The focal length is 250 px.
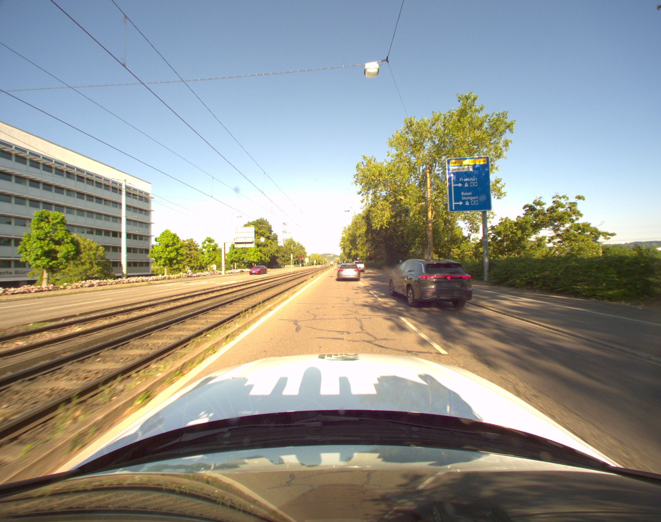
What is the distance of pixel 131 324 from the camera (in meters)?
7.25

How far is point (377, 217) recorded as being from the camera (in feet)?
87.9

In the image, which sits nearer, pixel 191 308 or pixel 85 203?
pixel 191 308

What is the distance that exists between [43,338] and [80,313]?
4525 millimetres

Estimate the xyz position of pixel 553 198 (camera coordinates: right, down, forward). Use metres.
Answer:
(18.56, -5.12, 21.05)

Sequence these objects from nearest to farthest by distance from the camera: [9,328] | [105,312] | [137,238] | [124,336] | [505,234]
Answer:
[124,336] → [9,328] → [105,312] → [505,234] → [137,238]

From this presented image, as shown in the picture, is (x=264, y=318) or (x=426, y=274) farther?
(x=426, y=274)

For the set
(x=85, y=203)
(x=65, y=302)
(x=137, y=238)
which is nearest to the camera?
(x=65, y=302)

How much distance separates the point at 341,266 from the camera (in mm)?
18594

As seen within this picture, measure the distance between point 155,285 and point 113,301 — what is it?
45.5 ft

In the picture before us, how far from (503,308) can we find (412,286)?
2.85 m

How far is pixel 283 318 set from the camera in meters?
6.86

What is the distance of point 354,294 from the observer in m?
11.7

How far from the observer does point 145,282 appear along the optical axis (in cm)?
2854

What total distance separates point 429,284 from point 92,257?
156 feet

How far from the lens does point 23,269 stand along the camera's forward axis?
1608 inches

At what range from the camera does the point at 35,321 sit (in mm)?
8353

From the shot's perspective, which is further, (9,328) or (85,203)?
(85,203)

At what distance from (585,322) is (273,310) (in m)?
8.18

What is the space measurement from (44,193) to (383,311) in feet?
216

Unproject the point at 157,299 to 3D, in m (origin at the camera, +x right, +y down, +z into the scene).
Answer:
(-8.85, 1.96, 12.36)

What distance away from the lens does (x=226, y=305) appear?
10.5 metres

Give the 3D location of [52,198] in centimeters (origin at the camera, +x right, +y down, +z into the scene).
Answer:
(-5163, -1104, 4510)
